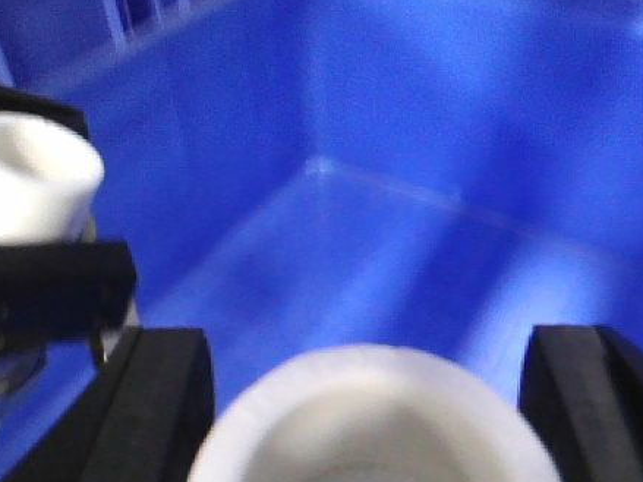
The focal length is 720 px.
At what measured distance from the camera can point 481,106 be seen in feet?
1.429

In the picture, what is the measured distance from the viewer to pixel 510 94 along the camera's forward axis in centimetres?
42.0

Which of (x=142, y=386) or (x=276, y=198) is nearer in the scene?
(x=142, y=386)

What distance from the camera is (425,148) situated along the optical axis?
47.3 centimetres

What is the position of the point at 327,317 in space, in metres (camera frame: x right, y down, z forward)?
(0.003, 0.043, 0.418)

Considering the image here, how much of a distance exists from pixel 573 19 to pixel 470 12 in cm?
5.8

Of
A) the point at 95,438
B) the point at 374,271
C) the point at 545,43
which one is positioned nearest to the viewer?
the point at 95,438

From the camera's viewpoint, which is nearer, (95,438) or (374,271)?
(95,438)

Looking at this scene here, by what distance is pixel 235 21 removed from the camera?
0.394m

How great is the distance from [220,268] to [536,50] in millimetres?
225

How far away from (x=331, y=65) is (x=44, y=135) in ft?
1.017

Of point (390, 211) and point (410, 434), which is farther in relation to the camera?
point (390, 211)

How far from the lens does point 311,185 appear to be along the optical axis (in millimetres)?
495

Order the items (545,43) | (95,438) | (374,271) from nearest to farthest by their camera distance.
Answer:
(95,438), (545,43), (374,271)

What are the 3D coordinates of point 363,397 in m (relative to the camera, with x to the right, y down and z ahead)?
(0.006, 0.021, 0.098)

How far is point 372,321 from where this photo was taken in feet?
1.358

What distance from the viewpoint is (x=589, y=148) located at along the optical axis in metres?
0.411

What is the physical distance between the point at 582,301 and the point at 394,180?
0.150 m

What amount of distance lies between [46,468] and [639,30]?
36.2 cm

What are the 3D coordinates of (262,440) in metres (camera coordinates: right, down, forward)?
(-0.007, 0.024, 0.090)

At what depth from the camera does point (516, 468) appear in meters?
0.085

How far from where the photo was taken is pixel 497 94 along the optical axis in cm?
42.5

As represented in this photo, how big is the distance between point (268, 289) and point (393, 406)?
1.113ft
